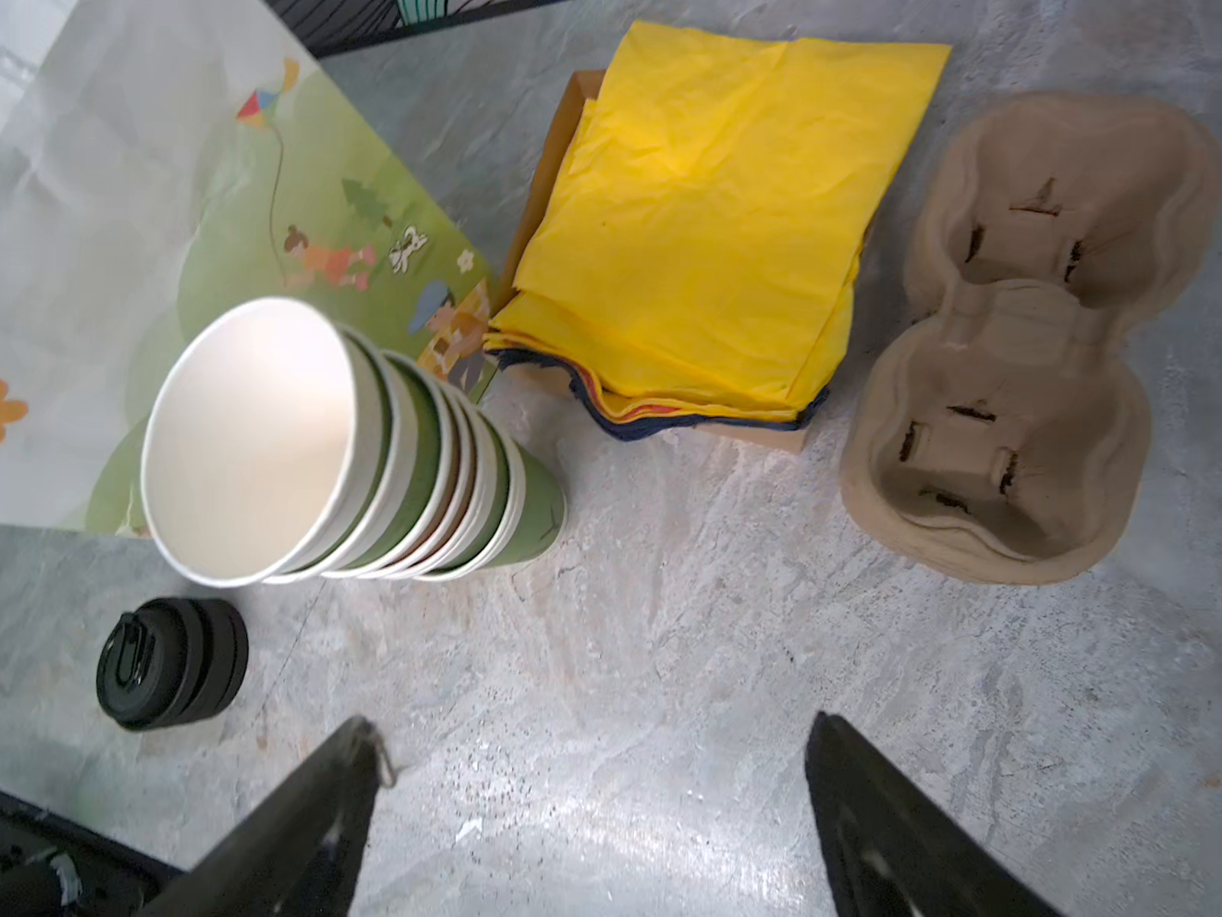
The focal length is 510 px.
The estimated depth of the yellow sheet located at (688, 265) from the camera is 32.2 cm.
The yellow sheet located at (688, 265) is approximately 20.1 cm in width.
